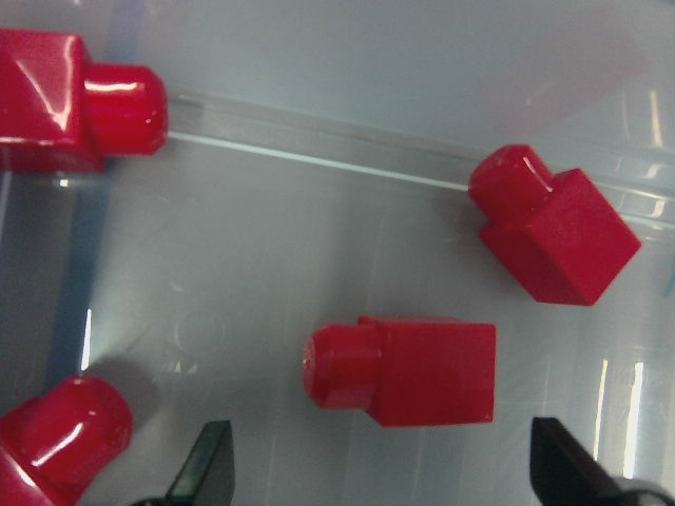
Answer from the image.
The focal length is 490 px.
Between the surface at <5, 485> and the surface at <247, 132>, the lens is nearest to the surface at <5, 485>.
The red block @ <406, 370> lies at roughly 5.7 inches from the camera.
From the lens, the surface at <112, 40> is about 6.5 inches away.
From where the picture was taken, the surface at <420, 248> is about 7.4 inches away.
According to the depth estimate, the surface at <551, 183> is 6.6 inches from the camera.
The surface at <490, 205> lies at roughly 6.8 inches from the camera.
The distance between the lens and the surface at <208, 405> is 6.5 inches.
